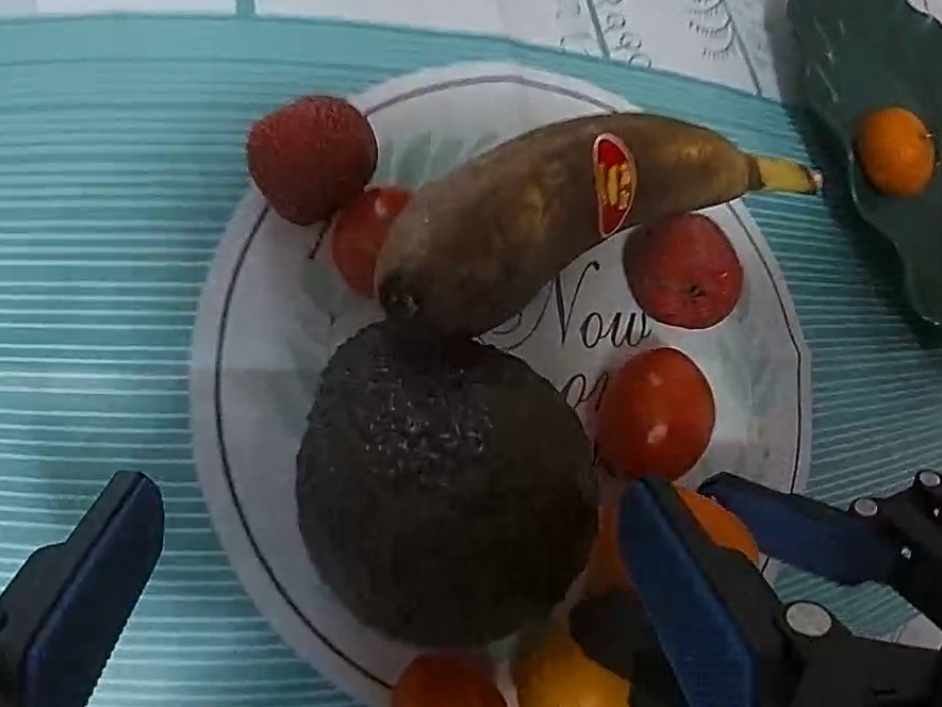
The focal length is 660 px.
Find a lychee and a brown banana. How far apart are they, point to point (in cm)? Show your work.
Lychee: pixel (311, 154), depth ≈ 14.9 cm
Brown banana: pixel (556, 203), depth ≈ 13.5 cm
Offset across the image ≈ 5.5 cm
Depth offset = 14.9 − 13.5 = 1.4 cm
Straight-line distance = √(offset across the image² + depth offset²) = √(5.5² + 1.4²) = 5.7 cm
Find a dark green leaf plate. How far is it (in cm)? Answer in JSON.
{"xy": [908, 97], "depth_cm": 26.1}
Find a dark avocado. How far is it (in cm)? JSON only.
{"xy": [441, 492], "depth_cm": 10.7}
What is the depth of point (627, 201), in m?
0.158
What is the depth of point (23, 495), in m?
0.138
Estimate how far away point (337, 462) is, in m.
0.114
